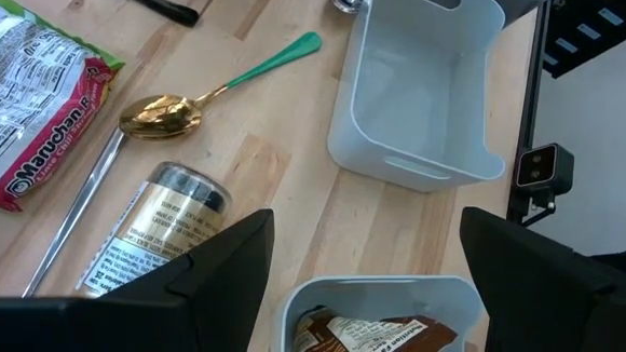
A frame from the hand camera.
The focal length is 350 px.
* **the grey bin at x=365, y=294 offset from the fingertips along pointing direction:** 0.111 meters.
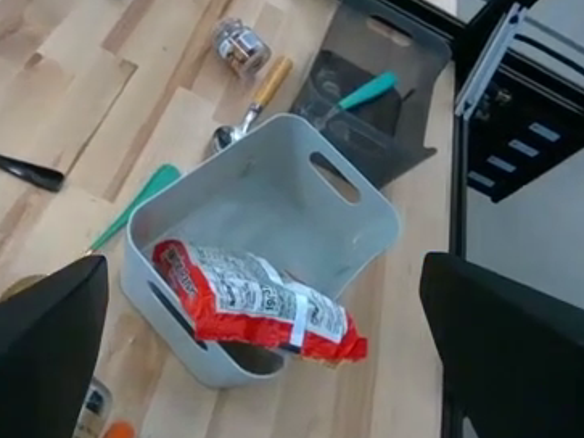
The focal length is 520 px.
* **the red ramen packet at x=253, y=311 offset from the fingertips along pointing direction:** 0.162 meters.
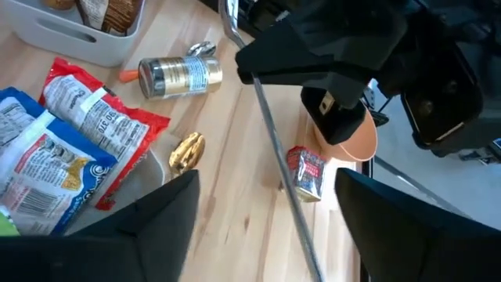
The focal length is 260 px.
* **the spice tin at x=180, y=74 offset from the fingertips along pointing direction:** 0.268 meters.
